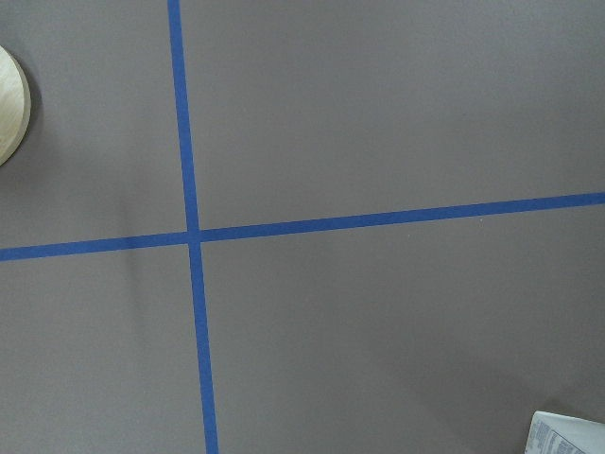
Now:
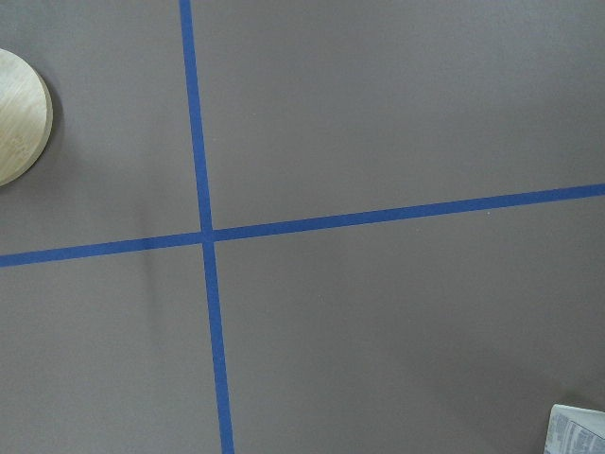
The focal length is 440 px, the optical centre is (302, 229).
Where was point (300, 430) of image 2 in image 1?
[284, 433]
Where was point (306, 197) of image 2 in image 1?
[297, 198]
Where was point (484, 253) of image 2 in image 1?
[475, 261]
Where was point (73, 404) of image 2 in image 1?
[56, 403]
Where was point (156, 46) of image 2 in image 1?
[141, 33]
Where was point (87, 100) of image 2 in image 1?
[67, 89]
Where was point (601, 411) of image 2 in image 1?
[582, 419]
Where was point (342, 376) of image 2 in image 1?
[328, 381]
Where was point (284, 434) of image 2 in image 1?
[268, 436]
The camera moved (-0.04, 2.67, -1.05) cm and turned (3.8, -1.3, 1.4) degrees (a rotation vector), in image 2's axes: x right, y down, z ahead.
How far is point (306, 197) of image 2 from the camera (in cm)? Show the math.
Same point in image 1: (297, 198)
Lens distortion: small
Without the rotation = (297, 198) rotated by (-3.8, 1.3, -1.4) degrees = (307, 227)
Parallax in y = 227 − 197 = 30 px
Pixels from centre = 227 − 229 = -2 px
Depth = (focal length × move down − pixels from centre × move ahead) / parallax = (440 × 2.67 − (-2) × (-1.05)) / 30 = (1174.8 − 2.1) / 30 = 1172.7 / 30 = 39.1 cm
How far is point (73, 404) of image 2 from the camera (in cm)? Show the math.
Same point in image 1: (56, 403)
Lens distortion: small
Without the rotation = (56, 403) rotated by (-3.8, 1.3, -1.4) degrees = (67, 441)
Parallax in y = 441 − 404 = 37 px
Pixels from centre = 441 − 229 = 212 px
Depth = (focal length × move down − pixels from centre × move ahead) / parallax = (440 × 2.67 − 212 × (-1.05)) / 37 = (1174.8 − (-222.6)) / 37 = 1397.4 / 37 = 37.8 cm
